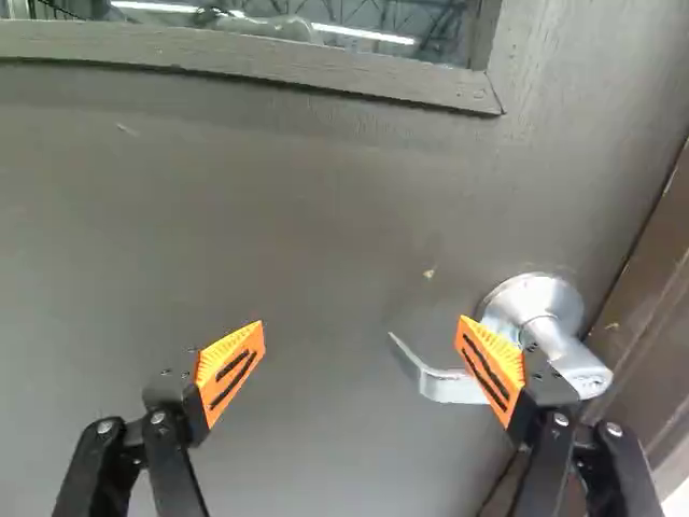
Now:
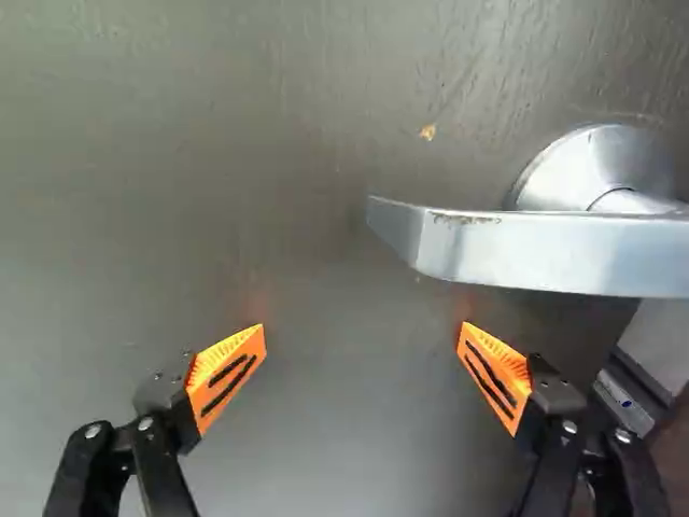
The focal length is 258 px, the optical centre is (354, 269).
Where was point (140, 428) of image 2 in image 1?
on the gripper
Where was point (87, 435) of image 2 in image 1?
on the gripper
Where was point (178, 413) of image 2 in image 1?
on the gripper
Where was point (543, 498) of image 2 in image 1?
on the gripper
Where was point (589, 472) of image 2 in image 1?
on the gripper
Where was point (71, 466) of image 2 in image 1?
on the gripper
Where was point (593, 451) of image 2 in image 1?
on the gripper
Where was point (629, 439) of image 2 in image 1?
on the gripper
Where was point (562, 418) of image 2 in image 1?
on the gripper
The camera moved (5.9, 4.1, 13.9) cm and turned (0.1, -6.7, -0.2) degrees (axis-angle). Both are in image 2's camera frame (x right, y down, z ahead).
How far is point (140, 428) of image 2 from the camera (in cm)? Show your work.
Same point in image 1: it moves with the camera, so can't triangulate
Estimated depth ≈ 9.8 cm
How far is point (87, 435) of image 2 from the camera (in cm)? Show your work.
Same point in image 1: it moves with the camera, so can't triangulate
Estimated depth ≈ 9.5 cm
